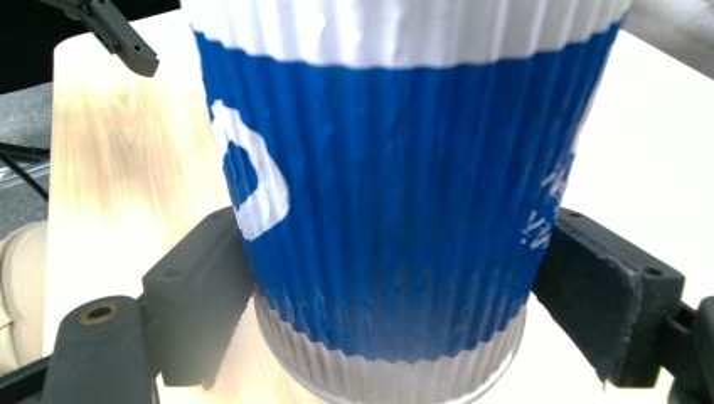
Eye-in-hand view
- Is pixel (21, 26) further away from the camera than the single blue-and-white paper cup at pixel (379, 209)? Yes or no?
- Yes.
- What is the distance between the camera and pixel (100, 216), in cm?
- Roughly 28.9cm.
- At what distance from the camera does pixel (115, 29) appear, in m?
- Roughly 0.192m.
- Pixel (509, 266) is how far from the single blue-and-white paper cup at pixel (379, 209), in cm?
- Roughly 2.7cm.
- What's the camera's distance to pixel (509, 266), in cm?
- Roughly 6.2cm.
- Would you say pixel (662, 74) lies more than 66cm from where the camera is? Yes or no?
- No.
